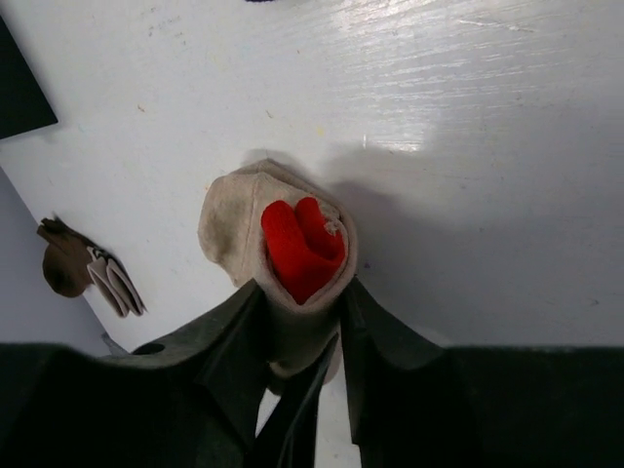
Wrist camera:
(1) Please find the distance between the red fabric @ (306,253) and the gripper's fingertips.
Solution: I'd put it at 3.8 cm.
